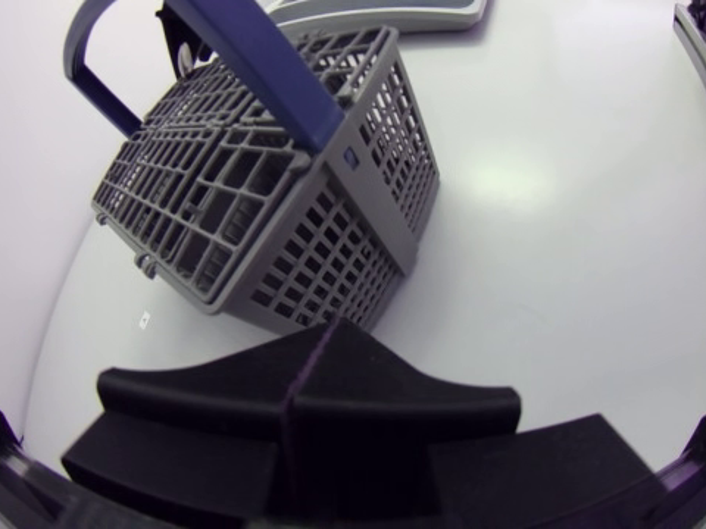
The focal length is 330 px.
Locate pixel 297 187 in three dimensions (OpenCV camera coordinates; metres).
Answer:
(-0.019, -0.026, 0.111)

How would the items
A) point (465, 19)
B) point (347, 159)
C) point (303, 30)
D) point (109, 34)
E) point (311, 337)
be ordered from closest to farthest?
point (311, 337)
point (347, 159)
point (465, 19)
point (303, 30)
point (109, 34)

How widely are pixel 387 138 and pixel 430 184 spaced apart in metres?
0.068

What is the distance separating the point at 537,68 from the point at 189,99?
0.967 ft

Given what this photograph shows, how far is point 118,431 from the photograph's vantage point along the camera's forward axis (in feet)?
0.114

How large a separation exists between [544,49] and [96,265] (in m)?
0.662

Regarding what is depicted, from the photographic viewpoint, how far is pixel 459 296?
0.624ft

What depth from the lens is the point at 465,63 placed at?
0.269 m

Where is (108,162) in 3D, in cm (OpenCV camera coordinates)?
(-49.2, -19.4, 51.3)

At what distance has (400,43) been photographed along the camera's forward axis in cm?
32.5

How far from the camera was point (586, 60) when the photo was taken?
8.37 inches

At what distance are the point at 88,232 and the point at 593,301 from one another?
28.62 inches

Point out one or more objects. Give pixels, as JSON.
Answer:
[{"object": "basket", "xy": [264, 206]}]

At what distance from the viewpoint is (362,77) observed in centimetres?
12.7

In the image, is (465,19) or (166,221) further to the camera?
(465,19)

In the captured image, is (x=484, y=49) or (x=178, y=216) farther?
(x=484, y=49)

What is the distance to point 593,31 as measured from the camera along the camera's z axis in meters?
0.221

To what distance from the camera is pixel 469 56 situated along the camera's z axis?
27.1cm
